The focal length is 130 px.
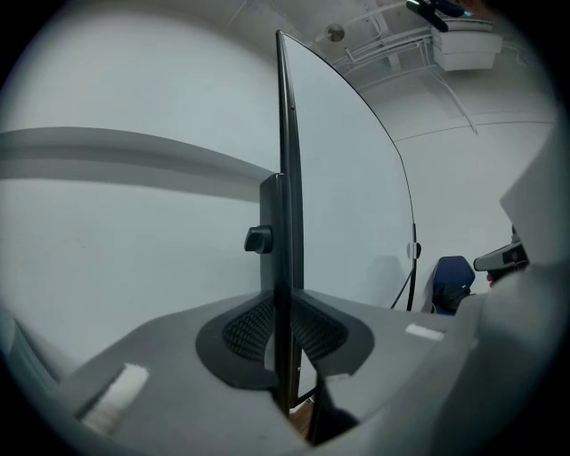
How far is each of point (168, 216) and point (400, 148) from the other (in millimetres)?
2219

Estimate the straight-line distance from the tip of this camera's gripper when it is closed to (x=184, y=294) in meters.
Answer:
0.64

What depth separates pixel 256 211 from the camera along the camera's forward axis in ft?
2.80

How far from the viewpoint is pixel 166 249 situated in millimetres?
455

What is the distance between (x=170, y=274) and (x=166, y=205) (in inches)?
11.79

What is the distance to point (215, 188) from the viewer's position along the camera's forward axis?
0.65 metres

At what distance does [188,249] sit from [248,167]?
0.52 meters

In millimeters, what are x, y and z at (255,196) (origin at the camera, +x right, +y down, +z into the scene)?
(-192, -200, 855)

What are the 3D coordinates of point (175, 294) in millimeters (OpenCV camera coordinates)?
(-475, 295, 456)

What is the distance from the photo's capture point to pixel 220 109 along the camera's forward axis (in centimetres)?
51.7

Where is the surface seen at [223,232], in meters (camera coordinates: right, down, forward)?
(-0.320, 0.031, 0.674)

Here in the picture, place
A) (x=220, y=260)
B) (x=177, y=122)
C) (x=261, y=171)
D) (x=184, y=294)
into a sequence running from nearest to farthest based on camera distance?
(x=177, y=122) < (x=184, y=294) < (x=220, y=260) < (x=261, y=171)

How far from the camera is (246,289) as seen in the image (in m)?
0.73

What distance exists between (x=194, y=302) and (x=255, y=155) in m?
0.81

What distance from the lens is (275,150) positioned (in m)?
0.80

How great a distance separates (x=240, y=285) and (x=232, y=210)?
0.43 metres

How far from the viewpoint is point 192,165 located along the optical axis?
0.56m

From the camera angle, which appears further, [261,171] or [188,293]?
[261,171]

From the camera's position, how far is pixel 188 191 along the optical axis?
54.3cm

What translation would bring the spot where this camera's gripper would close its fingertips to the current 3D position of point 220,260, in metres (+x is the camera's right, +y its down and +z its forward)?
(-0.337, 0.119, 0.531)

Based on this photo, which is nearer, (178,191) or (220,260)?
(178,191)

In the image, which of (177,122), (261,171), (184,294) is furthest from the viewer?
(261,171)

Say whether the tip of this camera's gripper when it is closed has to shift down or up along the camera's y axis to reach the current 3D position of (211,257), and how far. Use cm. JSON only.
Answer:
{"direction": "down", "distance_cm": 9.9}

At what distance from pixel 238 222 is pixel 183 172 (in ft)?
1.26

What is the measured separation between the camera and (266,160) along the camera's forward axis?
28.89 inches

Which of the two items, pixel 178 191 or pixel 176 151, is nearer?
pixel 176 151
